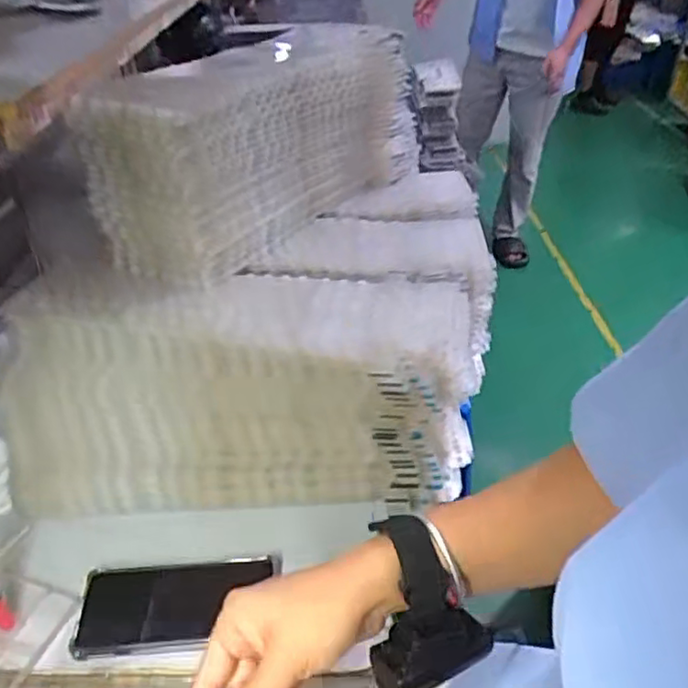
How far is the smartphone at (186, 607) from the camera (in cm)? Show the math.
Edges: (85, 588), (279, 571)
Real size across the line of sight ≈ 16.8 cm
Size in pixels = √((279 − 85)² + (588 − 571)²) = 195 px
Focal length ≈ 640 px
Depth = focal length × real size / size in pixels = 640 × 16.8 / 195 = 55.1 cm
